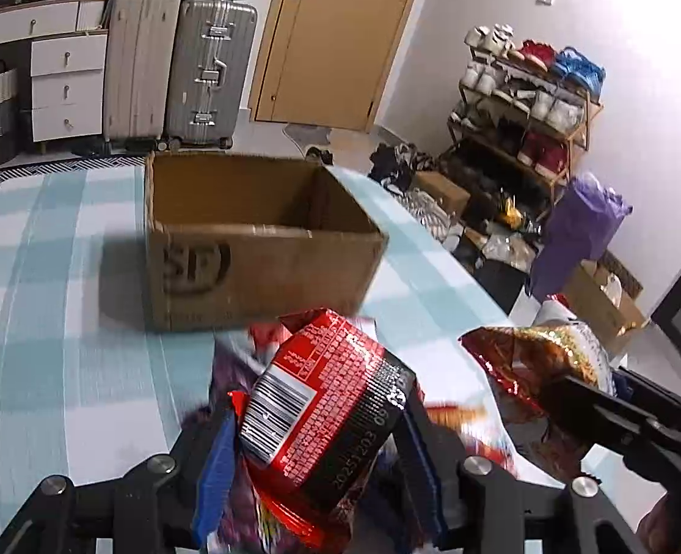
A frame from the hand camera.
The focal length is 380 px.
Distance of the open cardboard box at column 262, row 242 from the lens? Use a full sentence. The open cardboard box at column 262, row 242 appears at a camera distance of 13 inches.
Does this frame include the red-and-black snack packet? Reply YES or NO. YES
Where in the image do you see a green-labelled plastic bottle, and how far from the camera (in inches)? I can't tell, because I don't see any green-labelled plastic bottle.
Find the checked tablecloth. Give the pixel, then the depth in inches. column 23, row 303, 12 inches
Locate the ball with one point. I don't see a ball.
